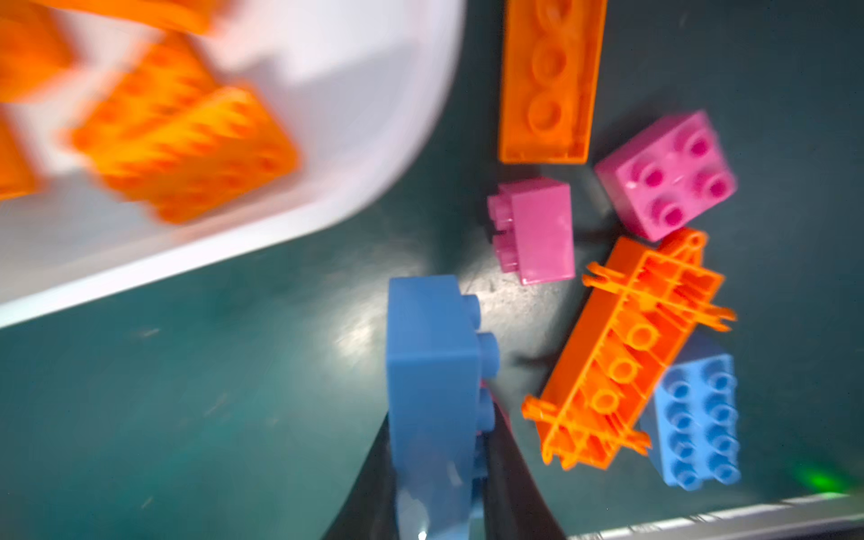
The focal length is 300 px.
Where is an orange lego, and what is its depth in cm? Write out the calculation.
Pixel: (553, 30)
Edges: (502, 78), (596, 84)
Apparent span = sqrt((596 - 502)^2 + (84 - 78)^2) = 94 px
Real span: about 3.4 cm
Distance from the camera = focal length * real span / apparent span = 300 * 3.4 / 94 = 10.9 cm
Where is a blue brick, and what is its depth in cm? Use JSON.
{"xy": [688, 419], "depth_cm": 13.8}
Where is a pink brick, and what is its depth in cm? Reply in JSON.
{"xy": [667, 177], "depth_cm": 10.9}
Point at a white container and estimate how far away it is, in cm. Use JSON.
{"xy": [349, 66], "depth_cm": 12.0}
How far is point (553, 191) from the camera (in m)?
0.10
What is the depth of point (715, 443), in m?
0.14
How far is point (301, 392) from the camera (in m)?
0.17
